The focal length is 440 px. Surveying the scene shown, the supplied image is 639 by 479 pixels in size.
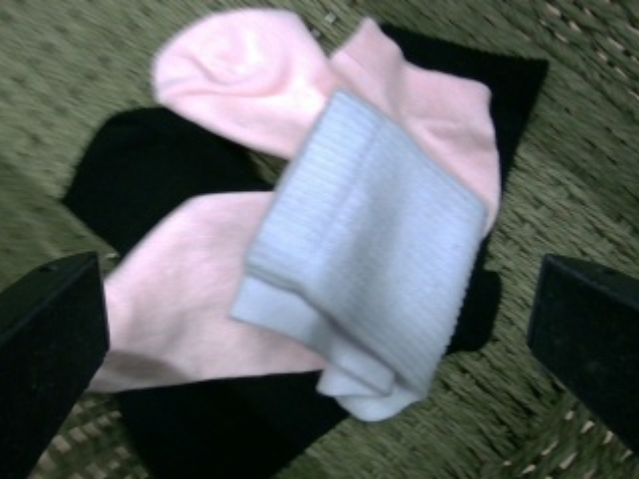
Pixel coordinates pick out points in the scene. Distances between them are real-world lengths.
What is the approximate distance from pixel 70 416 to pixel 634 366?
17.8cm

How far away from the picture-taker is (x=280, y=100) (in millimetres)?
192

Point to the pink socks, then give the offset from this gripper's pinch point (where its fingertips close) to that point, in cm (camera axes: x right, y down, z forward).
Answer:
[236, 76], offset (-3.5, -7.9, 7.8)

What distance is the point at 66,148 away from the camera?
200 millimetres

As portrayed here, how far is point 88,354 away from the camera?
0.08 metres

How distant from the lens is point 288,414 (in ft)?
0.62

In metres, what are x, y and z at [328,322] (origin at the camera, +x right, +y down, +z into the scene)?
(0.003, 0.027, 0.143)

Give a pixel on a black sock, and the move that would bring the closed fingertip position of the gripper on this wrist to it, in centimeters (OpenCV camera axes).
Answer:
(146,166), offset (-7.6, -3.9, 7.5)

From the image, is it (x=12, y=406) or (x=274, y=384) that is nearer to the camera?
(x=12, y=406)

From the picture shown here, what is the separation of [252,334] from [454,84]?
131 mm

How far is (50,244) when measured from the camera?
0.20m

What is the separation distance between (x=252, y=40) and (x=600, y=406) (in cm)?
18.1

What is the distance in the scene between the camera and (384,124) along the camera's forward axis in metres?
0.15

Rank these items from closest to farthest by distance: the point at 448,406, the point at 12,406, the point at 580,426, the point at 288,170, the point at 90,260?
1. the point at 12,406
2. the point at 90,260
3. the point at 288,170
4. the point at 580,426
5. the point at 448,406

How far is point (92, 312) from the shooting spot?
0.08 m

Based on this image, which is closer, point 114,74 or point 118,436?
point 118,436

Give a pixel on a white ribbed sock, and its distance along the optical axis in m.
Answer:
(376, 234), 0.146 m

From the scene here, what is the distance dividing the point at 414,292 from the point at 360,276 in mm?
23

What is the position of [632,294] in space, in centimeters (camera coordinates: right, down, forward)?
(5.0, 0.9, 7.5)

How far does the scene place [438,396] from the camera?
0.633ft
